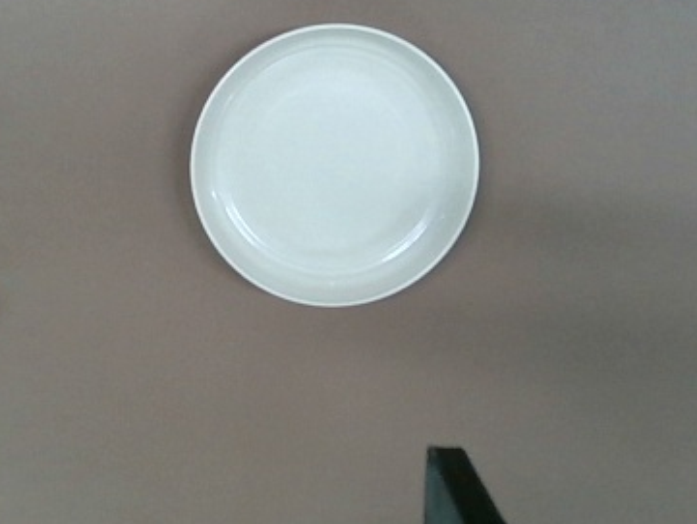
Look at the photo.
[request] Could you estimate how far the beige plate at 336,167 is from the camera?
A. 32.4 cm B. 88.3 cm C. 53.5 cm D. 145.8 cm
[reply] C
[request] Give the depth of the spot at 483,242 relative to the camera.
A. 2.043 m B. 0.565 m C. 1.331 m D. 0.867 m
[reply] B
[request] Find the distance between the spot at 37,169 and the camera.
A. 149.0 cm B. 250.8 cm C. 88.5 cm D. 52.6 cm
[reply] D
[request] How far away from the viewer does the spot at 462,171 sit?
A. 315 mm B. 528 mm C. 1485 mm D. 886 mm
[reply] B
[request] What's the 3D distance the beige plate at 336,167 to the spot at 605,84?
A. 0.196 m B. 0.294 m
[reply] A
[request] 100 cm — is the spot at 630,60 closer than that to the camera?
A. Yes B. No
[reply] A
